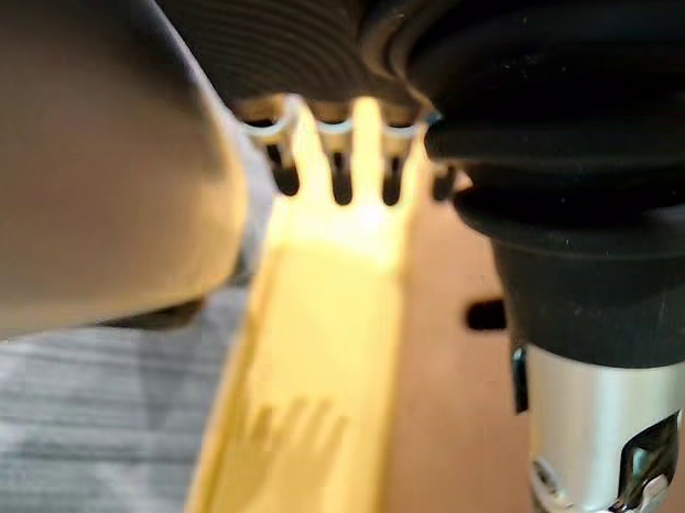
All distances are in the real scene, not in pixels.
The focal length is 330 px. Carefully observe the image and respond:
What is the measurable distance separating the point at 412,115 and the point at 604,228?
69 mm

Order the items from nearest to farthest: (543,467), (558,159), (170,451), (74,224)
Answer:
(558,159)
(543,467)
(74,224)
(170,451)

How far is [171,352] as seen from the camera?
395mm

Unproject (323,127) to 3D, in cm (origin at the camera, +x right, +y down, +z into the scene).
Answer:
(-0.7, -4.6, 11.9)

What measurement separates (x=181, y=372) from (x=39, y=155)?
366 millimetres

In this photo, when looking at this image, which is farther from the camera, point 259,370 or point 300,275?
point 300,275

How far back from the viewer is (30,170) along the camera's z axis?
0.088 meters

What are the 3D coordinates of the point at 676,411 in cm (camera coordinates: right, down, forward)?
(6.2, 2.9, 5.8)

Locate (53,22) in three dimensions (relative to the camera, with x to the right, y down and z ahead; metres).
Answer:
(-0.072, -0.058, 0.084)

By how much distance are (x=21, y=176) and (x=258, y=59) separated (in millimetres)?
67

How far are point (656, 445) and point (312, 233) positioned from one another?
27.9 cm

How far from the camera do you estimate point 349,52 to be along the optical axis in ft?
0.242

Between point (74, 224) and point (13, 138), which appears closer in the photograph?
point (13, 138)

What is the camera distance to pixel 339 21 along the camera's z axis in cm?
6.6

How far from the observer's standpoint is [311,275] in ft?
1.000

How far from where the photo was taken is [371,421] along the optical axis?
11.37 inches

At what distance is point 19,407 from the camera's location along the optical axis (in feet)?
1.086

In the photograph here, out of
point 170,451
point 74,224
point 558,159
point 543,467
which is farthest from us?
point 170,451

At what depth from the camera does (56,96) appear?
89 millimetres

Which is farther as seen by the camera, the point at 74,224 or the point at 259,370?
the point at 259,370

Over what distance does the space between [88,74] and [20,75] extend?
0.061 feet

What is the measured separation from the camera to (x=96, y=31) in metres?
0.096

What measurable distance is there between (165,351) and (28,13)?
384 mm
